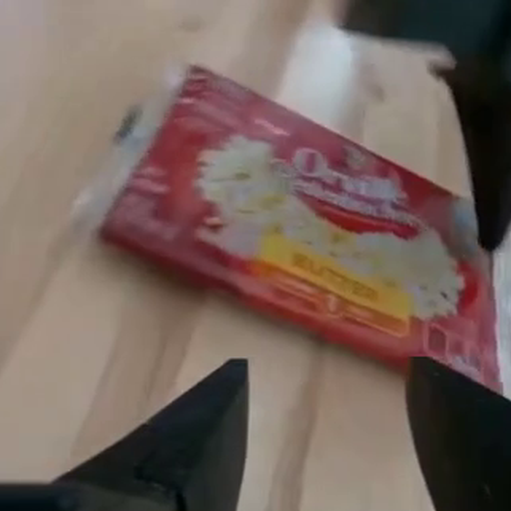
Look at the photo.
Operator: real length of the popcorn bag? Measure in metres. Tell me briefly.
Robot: Probably 0.167 m.
